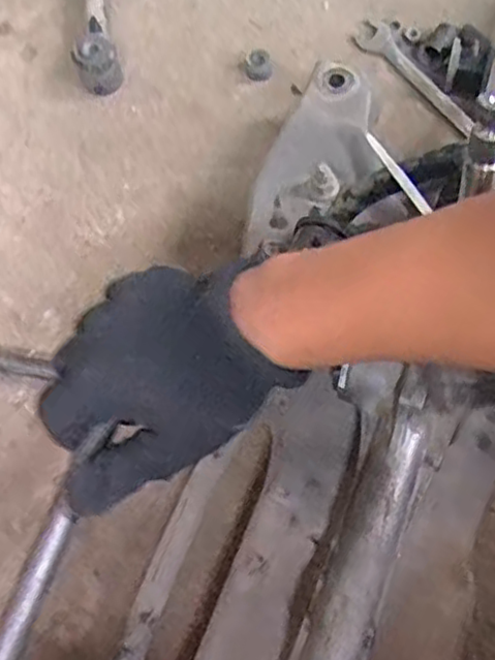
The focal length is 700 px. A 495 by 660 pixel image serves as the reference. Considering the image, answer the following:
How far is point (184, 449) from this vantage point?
0.340m

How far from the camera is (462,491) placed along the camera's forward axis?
0.440 metres

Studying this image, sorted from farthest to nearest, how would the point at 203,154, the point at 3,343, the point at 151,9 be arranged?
the point at 151,9 > the point at 203,154 > the point at 3,343

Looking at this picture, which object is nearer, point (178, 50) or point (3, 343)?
point (3, 343)

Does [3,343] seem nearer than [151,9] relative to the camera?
Yes

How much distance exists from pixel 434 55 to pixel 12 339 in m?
0.438

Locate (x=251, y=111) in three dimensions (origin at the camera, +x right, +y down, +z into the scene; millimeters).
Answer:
(8, -194, 660)

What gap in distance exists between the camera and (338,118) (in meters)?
0.557

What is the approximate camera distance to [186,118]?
0.659 m

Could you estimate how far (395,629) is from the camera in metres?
0.399

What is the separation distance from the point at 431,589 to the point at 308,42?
0.509 metres

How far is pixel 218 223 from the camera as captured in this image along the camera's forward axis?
0.614 m

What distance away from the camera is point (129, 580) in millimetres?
504

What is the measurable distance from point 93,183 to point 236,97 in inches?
5.91

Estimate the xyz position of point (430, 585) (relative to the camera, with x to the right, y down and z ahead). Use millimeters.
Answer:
(112, 157, 409)

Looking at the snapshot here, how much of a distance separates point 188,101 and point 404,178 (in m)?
0.334

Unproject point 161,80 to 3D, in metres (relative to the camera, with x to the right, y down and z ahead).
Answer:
(-0.073, -0.224, 0.684)

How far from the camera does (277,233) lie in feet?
1.666

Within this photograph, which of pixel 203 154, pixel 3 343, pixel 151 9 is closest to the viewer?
pixel 3 343

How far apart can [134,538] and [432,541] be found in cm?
21.6

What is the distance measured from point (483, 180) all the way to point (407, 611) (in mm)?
254

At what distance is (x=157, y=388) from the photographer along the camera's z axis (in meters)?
0.334
